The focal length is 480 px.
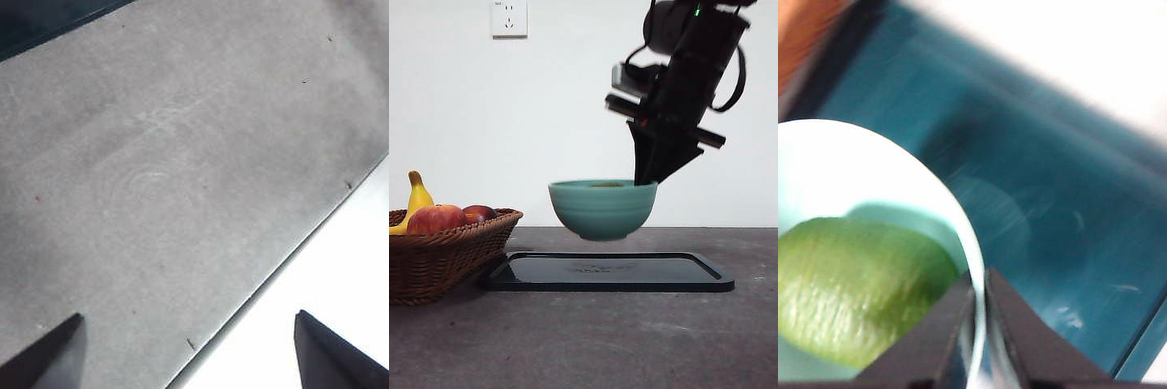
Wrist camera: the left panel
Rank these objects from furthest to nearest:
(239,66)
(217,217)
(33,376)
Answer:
(239,66) → (217,217) → (33,376)

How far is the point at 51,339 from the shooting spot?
0.339 ft

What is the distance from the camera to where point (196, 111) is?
392 mm

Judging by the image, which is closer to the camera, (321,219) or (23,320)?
(23,320)

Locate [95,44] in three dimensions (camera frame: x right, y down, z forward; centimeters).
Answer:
(-7.6, -11.4, 36.8)

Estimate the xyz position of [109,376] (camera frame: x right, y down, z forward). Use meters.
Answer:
(-0.053, 0.113, 0.293)

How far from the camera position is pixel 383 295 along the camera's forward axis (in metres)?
0.417

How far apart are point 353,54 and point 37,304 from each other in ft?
1.334

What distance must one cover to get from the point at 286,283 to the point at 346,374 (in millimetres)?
296

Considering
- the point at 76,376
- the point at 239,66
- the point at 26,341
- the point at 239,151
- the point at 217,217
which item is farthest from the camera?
the point at 239,66

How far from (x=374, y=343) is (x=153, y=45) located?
30.6 cm

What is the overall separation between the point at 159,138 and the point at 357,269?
20.7 centimetres

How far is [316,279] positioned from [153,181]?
0.158m

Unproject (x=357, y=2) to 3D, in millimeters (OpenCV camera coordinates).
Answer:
(181, -214, 545)

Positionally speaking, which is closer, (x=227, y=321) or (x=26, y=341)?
(x=26, y=341)

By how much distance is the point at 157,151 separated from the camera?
36.3 cm

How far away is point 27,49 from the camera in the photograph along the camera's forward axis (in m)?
0.340

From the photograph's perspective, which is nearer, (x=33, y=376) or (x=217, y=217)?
(x=33, y=376)

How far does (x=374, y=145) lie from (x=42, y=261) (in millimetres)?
340

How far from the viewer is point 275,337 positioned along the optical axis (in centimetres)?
35.6

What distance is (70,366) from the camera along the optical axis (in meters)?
0.105

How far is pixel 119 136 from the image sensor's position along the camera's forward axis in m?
0.352

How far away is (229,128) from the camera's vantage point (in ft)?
1.319
